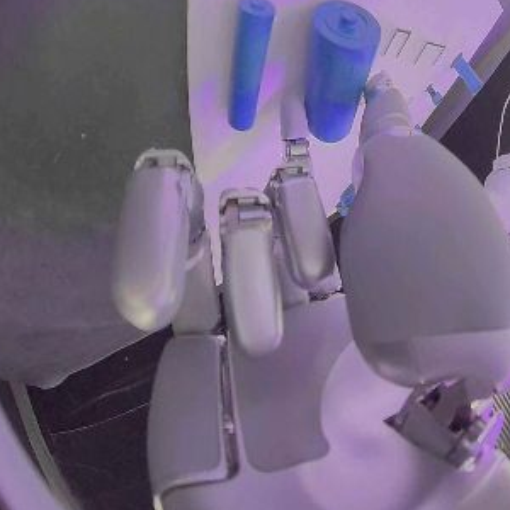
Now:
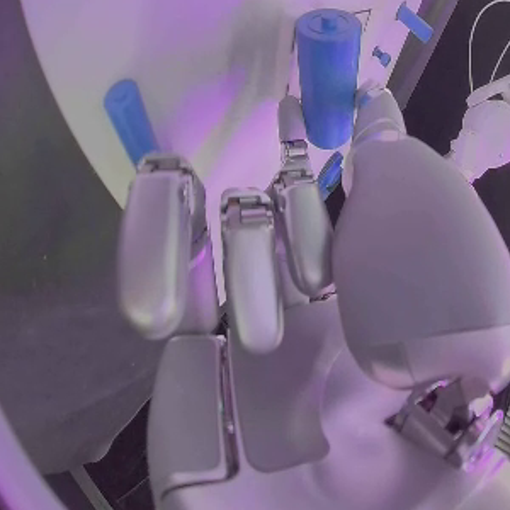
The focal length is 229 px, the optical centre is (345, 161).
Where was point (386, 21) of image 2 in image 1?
[444, 66]
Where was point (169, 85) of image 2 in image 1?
[283, 23]
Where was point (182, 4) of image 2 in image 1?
out of view
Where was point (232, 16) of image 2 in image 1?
out of view
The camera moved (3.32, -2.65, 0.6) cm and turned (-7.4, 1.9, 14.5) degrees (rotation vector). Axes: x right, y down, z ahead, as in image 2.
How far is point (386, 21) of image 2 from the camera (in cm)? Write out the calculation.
In image 1: (444, 66)
Lens distortion: too large to triangulate
Estimated depth: about 23.1 cm
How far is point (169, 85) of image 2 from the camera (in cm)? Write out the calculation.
In image 1: (283, 23)
Lens distortion: too large to triangulate
Estimated depth: about 8.1 cm
